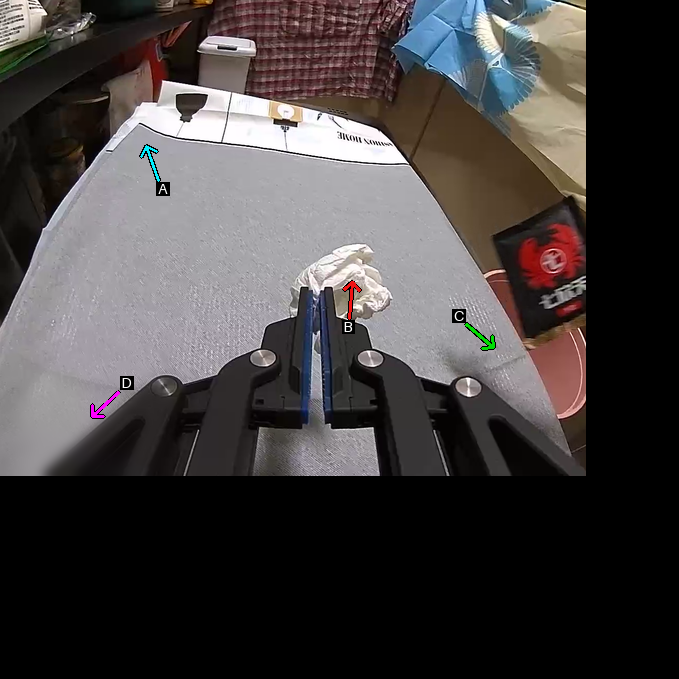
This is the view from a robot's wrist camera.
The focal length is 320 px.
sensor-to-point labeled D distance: 14.7 cm
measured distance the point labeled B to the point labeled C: 21.3 cm
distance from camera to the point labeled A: 37.3 cm
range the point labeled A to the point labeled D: 33.1 cm
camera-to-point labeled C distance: 24.0 cm
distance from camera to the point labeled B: 13.0 cm
